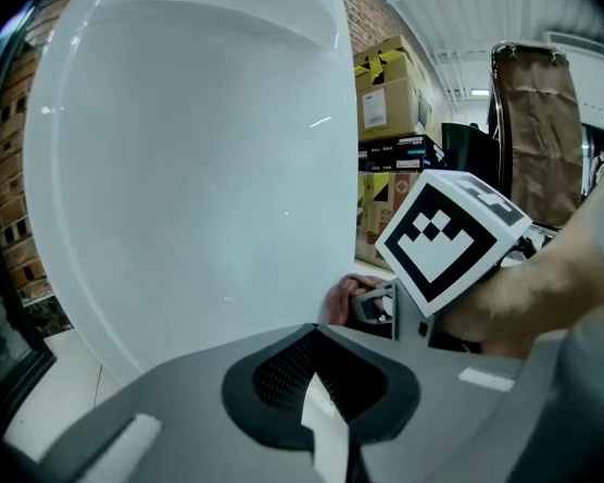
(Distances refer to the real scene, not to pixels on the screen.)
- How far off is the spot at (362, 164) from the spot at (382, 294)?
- roughly 70.3cm
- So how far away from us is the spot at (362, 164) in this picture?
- roughly 67.1cm
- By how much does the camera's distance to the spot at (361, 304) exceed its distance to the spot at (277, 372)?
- roughly 8.9cm
